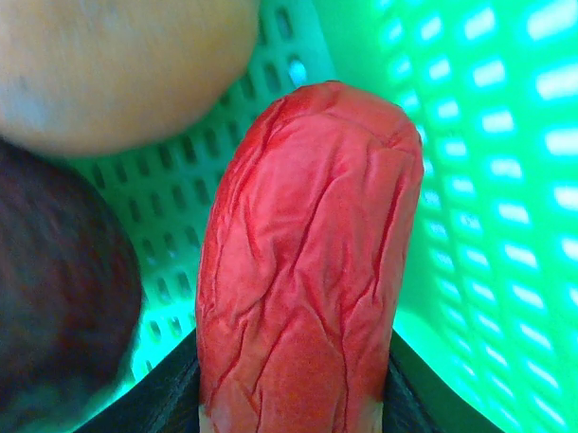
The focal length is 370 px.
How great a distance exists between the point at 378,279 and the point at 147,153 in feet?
0.226

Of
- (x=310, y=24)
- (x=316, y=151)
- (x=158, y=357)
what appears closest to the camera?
(x=316, y=151)

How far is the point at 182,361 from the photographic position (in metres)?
0.076

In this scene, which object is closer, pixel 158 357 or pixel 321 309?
pixel 321 309

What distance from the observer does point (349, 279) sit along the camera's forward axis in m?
0.068

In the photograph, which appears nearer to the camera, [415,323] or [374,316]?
[374,316]

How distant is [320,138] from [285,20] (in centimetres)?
4.5

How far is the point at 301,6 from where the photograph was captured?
89 millimetres

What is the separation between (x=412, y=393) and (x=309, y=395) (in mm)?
19

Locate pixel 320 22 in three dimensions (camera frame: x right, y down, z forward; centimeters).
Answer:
(0.8, -4.7, 9.0)

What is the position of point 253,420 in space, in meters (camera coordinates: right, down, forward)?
(-0.007, 0.039, 0.072)

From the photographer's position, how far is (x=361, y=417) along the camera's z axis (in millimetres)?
76

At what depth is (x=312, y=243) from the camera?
0.213 ft

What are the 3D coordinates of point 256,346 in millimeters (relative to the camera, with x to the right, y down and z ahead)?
(-6, 24, 70)

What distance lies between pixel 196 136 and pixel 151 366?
7.2 centimetres

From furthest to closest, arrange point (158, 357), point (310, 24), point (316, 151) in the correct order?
1. point (158, 357)
2. point (310, 24)
3. point (316, 151)

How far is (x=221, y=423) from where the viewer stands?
7.5cm

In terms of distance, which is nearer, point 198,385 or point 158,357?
point 198,385

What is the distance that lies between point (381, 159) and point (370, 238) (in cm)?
1.4

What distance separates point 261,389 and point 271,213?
34 mm

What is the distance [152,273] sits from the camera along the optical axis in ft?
0.353

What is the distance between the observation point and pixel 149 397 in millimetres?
66

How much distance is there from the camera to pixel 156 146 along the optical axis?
0.099 m
